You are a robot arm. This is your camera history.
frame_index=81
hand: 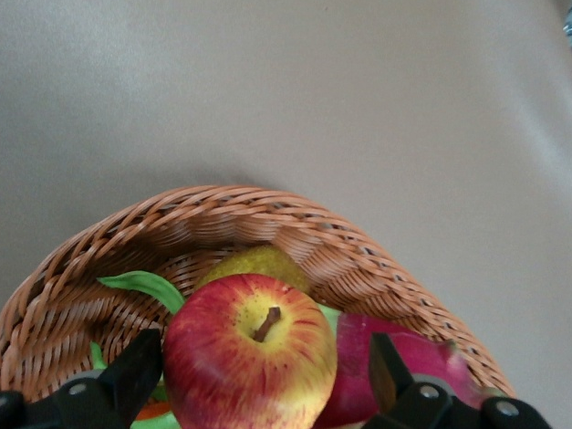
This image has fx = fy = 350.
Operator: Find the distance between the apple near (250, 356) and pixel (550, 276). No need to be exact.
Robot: 11 inches
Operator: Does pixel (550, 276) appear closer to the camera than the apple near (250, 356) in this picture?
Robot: no
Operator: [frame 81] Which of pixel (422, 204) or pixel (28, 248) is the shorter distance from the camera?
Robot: pixel (28, 248)
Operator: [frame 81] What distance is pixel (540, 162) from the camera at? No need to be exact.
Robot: 11 inches
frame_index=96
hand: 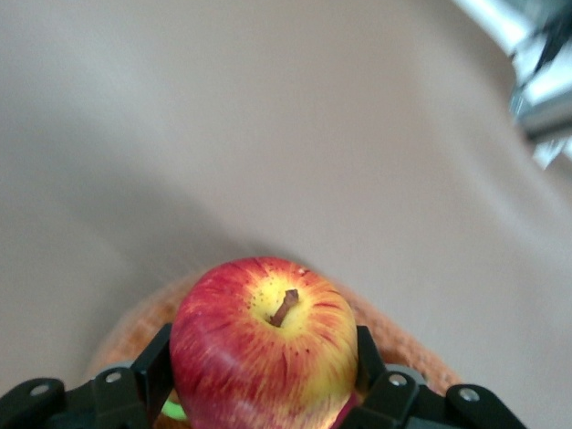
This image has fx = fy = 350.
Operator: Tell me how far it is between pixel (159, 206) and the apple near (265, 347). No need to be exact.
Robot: 9 inches
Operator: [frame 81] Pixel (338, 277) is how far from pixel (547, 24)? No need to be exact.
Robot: 11 inches
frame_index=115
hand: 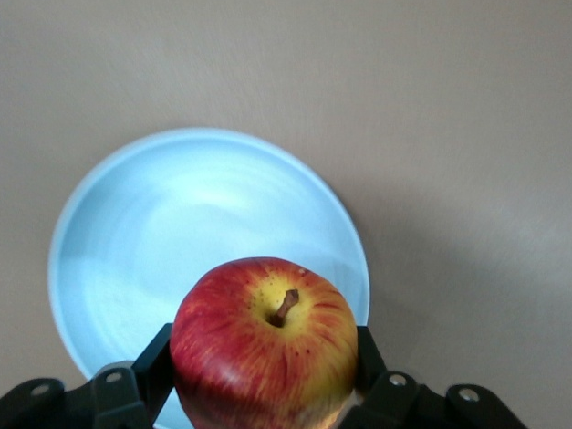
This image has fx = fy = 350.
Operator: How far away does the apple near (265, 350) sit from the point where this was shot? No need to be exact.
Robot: 4 inches
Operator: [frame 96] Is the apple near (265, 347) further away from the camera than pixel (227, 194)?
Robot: no
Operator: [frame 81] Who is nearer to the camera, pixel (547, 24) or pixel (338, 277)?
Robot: pixel (338, 277)
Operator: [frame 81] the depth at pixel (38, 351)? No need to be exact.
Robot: 7 inches
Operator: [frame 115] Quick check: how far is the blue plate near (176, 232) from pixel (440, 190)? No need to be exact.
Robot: 7 inches
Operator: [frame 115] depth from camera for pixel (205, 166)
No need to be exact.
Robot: 9 inches
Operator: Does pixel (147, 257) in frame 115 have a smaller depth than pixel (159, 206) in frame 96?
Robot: yes
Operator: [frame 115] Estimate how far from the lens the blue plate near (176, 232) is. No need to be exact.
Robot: 9 inches
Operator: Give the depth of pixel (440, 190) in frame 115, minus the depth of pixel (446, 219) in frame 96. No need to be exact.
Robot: -5 inches
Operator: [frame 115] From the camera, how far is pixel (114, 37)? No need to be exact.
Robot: 9 inches
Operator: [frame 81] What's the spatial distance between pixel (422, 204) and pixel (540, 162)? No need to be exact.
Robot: 5 inches
